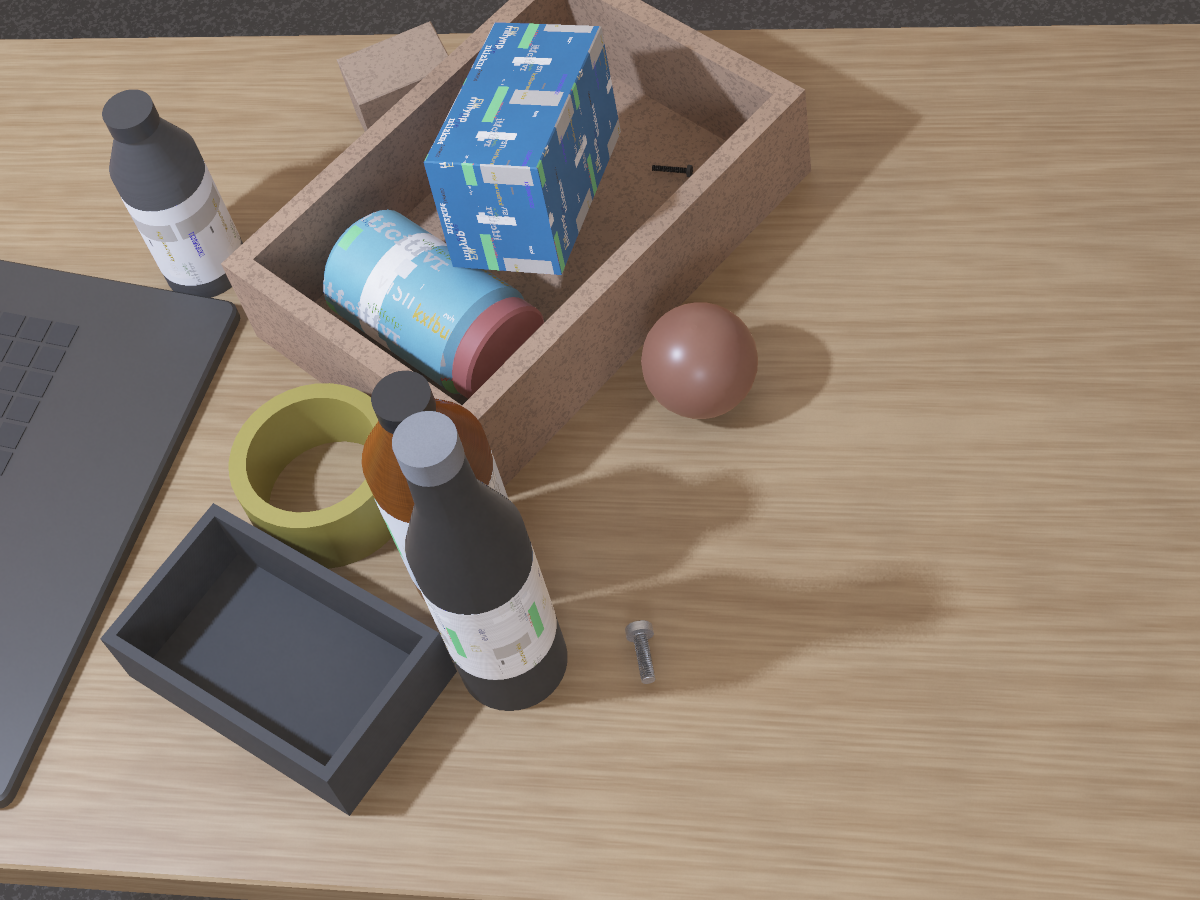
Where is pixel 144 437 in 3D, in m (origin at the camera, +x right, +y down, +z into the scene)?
(-0.273, -0.007, 1.184)

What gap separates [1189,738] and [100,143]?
0.798 m

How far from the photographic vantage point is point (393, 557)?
1.130 meters

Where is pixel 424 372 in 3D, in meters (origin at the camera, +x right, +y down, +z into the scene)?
(-0.102, -0.045, 1.153)

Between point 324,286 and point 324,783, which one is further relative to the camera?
point 324,286

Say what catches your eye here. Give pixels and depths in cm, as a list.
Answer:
- bolt (674, 169): 124.1 cm

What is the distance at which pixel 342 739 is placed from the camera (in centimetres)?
107.1

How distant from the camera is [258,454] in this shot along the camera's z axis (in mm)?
1140

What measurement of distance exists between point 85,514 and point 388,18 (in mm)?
1482

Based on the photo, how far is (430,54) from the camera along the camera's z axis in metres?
1.257

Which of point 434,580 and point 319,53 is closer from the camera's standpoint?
point 434,580

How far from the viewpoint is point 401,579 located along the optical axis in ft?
3.681

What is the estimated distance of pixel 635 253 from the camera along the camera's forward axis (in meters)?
1.126

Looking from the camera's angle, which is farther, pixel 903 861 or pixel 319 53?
pixel 319 53

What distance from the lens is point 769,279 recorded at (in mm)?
1196

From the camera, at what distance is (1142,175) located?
1.199 m

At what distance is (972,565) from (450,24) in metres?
1.593

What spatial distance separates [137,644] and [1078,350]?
0.559 metres
